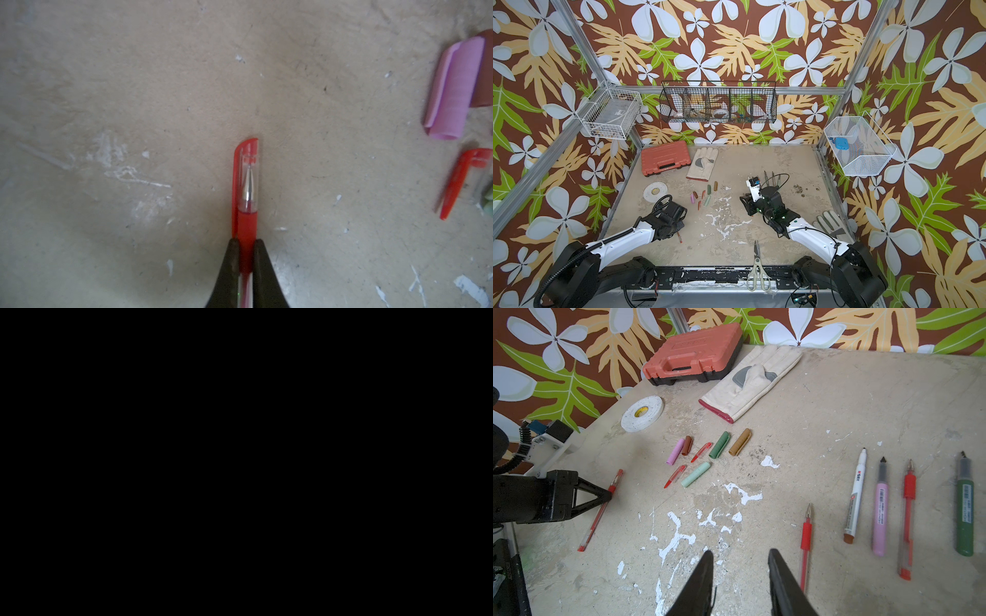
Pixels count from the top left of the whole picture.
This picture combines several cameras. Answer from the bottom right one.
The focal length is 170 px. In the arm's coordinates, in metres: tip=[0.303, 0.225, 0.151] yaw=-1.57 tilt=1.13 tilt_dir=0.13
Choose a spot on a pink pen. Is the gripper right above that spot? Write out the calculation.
Pink pen: at (879, 511)
Spot straight below the gripper: (769, 583)
Gap right in the image ≈ 0.135 m
Gap up in the image ≈ 0.063 m
Image right, in the arm's axes = (cos(yaw), sin(yaw)) = (cos(-1.57), sin(-1.57)) = (0.001, -1.000)
Image up, in the arm's axes = (-sin(yaw), cos(yaw)) = (1.000, 0.001)
Move = gap right × image right + gap up × image up = 0.135 × (0.001, -1.000) + 0.063 × (1.000, 0.001) = (0.063, -0.135) m
Target = tip + move = (0.303, 0.225) + (0.063, -0.135) = (0.366, 0.090) m
Distance to move = √(0.063² + (-0.135)²) = 0.149 m
Lined up (within 0.02 m)? 0.149 ≥ 0.02, so no
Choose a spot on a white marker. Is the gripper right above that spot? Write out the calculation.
White marker: at (855, 494)
Spot straight below the gripper: (769, 583)
Gap right in the image ≈ 0.117 m
Gap up in the image ≈ 0.084 m
Image right, in the arm's axes = (cos(yaw), sin(yaw)) = (cos(-1.57), sin(-1.57)) = (0.001, -1.000)
Image up, in the arm's axes = (-sin(yaw), cos(yaw)) = (1.000, 0.001)
Move = gap right × image right + gap up × image up = 0.117 × (0.001, -1.000) + 0.084 × (1.000, 0.001) = (0.084, -0.117) m
Target = tip + move = (0.303, 0.225) + (0.084, -0.117) = (0.387, 0.108) m
Distance to move = √(0.084² + (-0.117)²) = 0.144 m
Lined up (within 0.02 m)? 0.144 ≥ 0.02, so no
